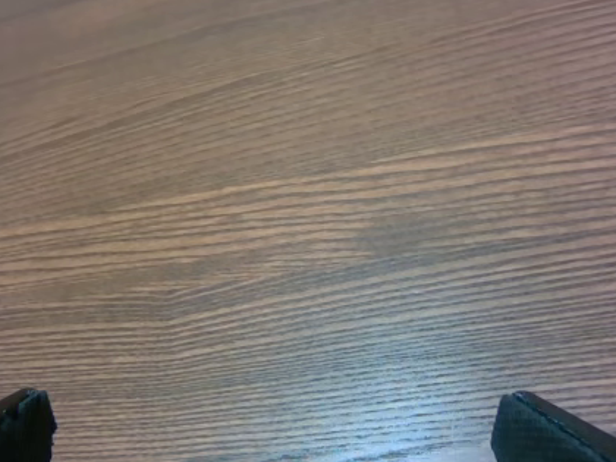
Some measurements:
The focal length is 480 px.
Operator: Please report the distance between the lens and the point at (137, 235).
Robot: about 29.6cm
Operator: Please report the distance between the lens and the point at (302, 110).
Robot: about 33.9cm
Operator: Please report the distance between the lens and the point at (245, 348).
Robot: about 23.3cm
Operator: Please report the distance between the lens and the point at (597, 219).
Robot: about 24.0cm
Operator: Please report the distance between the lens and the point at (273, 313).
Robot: about 24.2cm
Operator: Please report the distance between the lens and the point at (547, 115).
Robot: about 28.9cm
